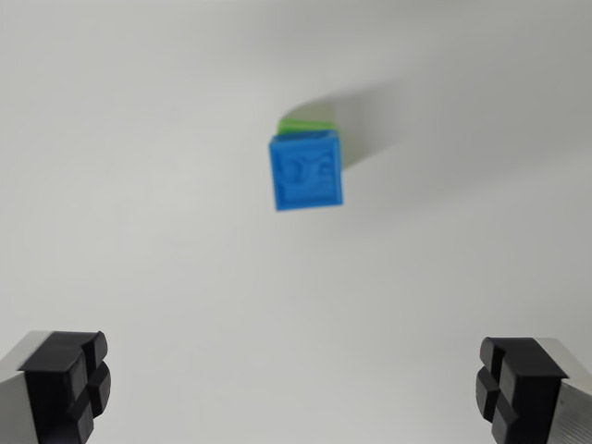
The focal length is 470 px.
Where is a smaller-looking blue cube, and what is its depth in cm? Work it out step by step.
Position in the image: (305, 157)
Edge pixels: (303, 133), (310, 206)
Size in the image = √((310 - 303)² + (206 - 133)²) = 73 px
Physical size ≈ 6.0 cm
Distance = focal length · physical size / size in the image = 470 · 6.0 / 73 = 38.6 cm
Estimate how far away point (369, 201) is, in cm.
47.1
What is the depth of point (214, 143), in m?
0.46
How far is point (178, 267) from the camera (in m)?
0.49
